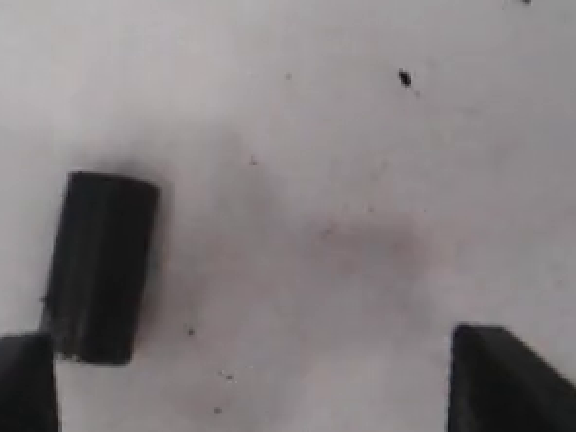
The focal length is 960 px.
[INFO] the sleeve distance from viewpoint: 7 in.
